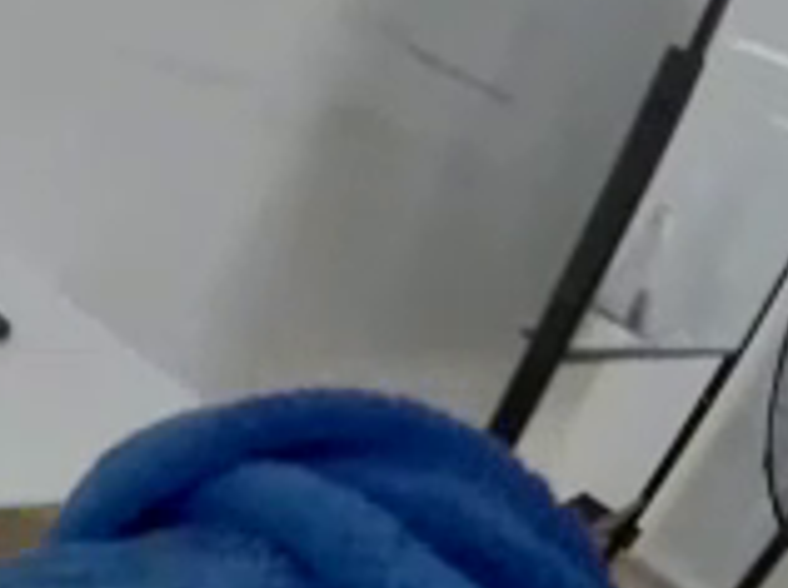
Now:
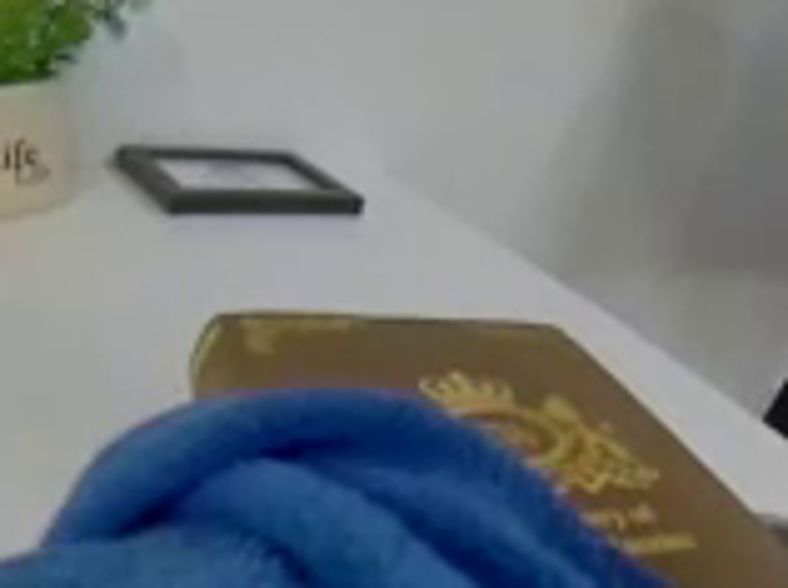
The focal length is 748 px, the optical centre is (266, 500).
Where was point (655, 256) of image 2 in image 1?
[346, 349]
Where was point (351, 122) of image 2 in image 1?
[0, 240]
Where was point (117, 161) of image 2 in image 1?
out of view
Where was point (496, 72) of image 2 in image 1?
[167, 182]
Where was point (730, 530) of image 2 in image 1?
out of view
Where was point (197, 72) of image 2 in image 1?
out of view
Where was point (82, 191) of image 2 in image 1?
out of view
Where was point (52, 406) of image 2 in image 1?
out of view
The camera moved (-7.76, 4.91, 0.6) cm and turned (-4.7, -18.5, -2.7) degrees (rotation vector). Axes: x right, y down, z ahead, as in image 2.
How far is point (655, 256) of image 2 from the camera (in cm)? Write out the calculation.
Same point in image 1: (346, 349)
Lens distortion: too large to triangulate
Depth by eye ≈ 90.6 cm
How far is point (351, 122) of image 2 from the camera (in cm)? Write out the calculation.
Same point in image 1: (0, 240)
Lens distortion: too large to triangulate
Depth by eye ≈ 59.9 cm
